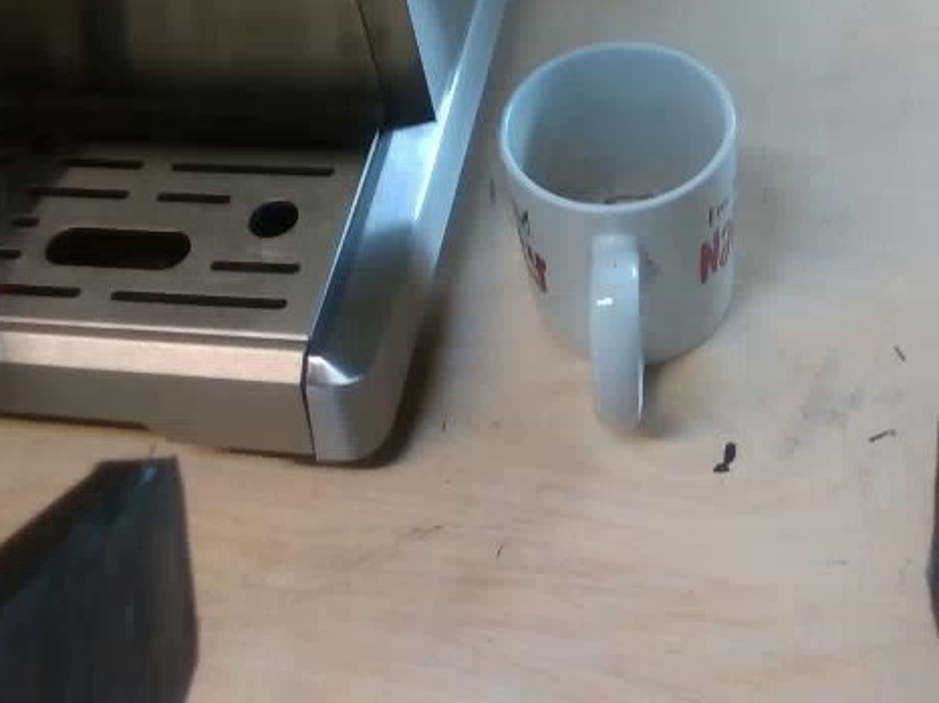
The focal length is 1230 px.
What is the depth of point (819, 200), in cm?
51.6
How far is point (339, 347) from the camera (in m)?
0.427
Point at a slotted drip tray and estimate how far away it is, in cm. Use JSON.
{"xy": [117, 250], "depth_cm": 47.0}
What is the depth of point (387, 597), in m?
0.425
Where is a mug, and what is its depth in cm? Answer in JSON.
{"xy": [623, 210], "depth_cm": 40.1}
